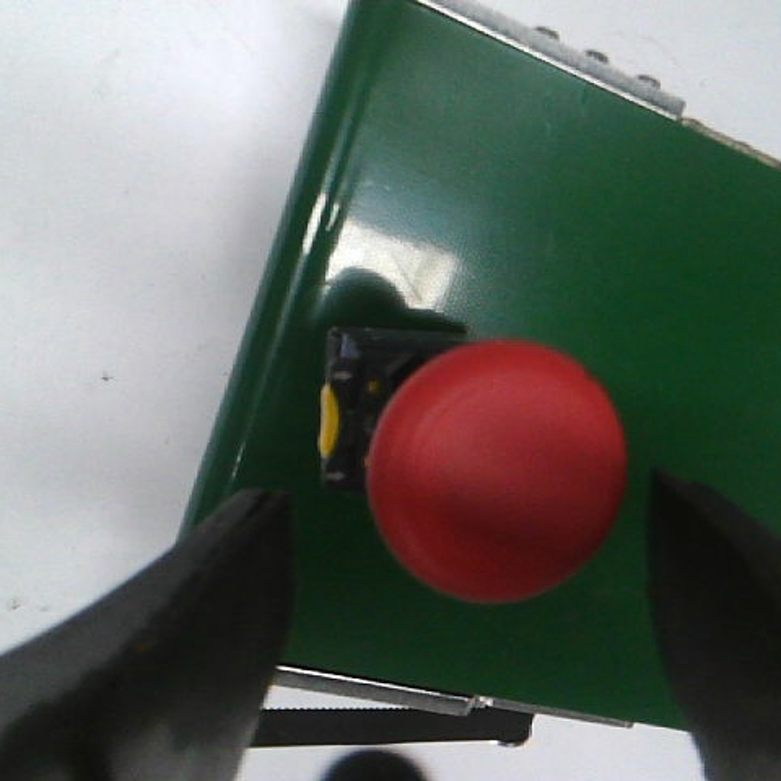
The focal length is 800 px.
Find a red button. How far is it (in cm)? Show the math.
Position in the image: (497, 469)
Opposite edges: (447, 592), (545, 347)
Apparent size = sqrt((545 - 447)^2 + (592 - 347)^2) = 264 px
Real size: about 4.0 cm
Distance = focal length * real size / apparent size = 800 * 4.0 / 264 = 12.1 cm
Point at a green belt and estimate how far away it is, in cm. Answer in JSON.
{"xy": [728, 293], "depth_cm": 20.4}
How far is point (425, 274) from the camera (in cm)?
18.3
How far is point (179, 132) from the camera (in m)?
0.23
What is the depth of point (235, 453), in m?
0.18
